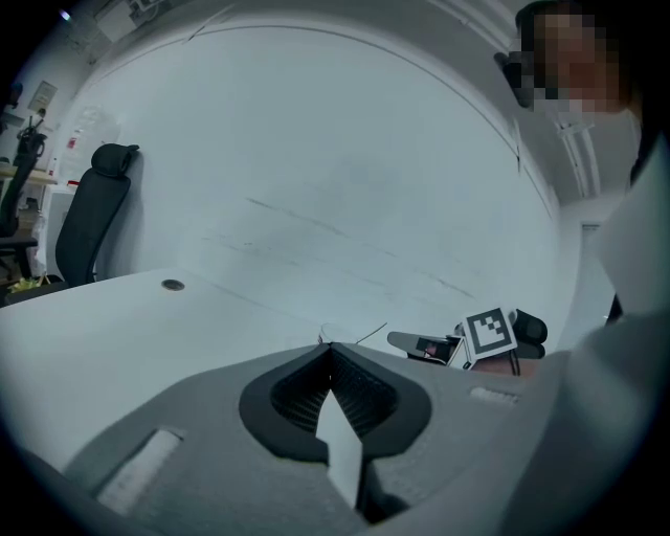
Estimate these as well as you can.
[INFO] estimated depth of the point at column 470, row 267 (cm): 59
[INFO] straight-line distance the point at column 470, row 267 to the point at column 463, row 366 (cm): 65
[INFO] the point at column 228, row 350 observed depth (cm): 50
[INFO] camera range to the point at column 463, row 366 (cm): 15
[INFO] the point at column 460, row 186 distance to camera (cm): 54
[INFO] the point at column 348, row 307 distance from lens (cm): 54
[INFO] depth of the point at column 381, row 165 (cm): 49
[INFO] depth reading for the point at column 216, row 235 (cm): 45
